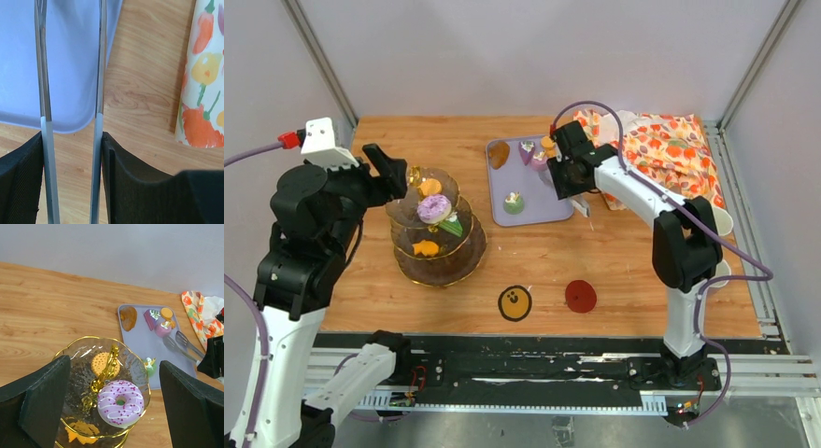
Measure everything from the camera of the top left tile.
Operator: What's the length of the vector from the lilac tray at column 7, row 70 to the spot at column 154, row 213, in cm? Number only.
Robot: 20.2
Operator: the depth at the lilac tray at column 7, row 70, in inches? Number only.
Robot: 7.8
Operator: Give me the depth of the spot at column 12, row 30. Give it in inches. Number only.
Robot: 7.4
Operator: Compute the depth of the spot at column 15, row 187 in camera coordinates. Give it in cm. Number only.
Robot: 7.6
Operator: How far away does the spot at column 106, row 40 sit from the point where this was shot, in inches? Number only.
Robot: 8.1
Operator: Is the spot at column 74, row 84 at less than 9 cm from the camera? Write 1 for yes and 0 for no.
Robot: 0
